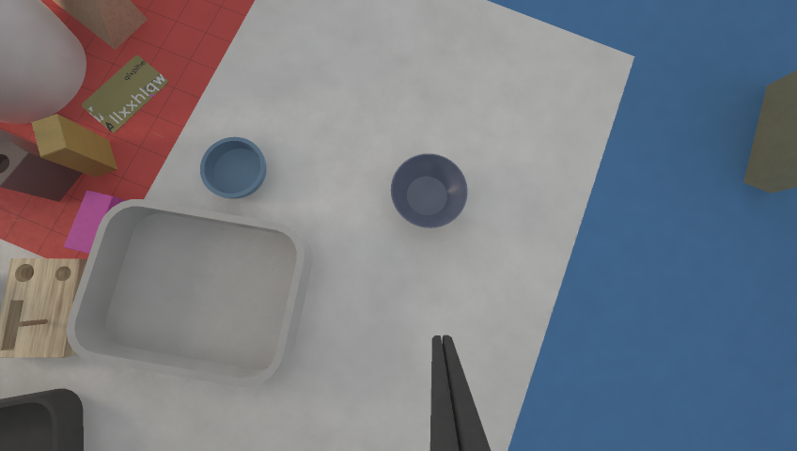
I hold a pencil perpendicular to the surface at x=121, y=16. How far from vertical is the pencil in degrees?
90°
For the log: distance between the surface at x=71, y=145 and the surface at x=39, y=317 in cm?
17.1 cm
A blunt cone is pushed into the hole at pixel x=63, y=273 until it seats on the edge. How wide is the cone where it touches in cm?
1.5 cm
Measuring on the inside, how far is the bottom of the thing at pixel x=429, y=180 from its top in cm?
2.2 cm
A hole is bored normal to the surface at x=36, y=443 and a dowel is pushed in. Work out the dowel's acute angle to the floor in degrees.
90°
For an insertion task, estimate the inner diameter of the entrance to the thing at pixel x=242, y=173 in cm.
5.9 cm
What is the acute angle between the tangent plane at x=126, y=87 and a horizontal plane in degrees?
0°
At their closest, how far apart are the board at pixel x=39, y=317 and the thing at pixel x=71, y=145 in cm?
9.1 cm
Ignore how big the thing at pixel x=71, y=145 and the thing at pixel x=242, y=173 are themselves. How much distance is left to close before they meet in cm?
10.0 cm
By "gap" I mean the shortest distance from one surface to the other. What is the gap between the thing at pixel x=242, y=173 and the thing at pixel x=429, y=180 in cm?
13.7 cm
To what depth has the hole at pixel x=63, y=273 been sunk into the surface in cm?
1.1 cm
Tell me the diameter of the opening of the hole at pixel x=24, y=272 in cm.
1.8 cm
